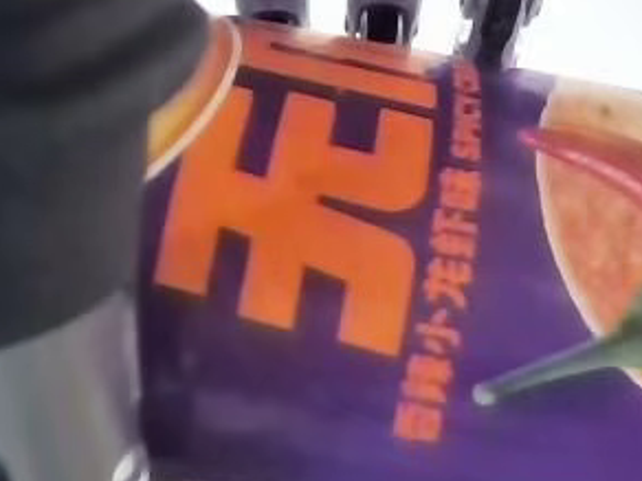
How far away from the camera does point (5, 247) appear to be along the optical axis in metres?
0.056

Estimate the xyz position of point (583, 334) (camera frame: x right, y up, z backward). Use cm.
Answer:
(3.4, -1.2, -9.0)

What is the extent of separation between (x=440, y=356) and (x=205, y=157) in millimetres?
41

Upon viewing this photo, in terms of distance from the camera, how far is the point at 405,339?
3.48 inches

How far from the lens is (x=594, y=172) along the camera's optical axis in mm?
97

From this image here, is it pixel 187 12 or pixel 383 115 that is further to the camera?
pixel 383 115

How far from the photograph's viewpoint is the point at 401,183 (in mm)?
93

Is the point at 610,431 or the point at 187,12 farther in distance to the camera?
the point at 610,431

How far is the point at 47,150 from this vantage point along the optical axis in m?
0.052

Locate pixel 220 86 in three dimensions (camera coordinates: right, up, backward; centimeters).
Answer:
(-1.5, 2.2, -9.4)

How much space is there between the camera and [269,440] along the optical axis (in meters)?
0.088

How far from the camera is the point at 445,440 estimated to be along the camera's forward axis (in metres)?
0.089

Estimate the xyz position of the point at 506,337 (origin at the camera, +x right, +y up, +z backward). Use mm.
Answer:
(24, -12, -89)

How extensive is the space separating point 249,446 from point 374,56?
6.1cm

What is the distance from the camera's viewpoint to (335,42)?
0.349ft

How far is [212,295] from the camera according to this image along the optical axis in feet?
0.285

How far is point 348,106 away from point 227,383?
0.140ft
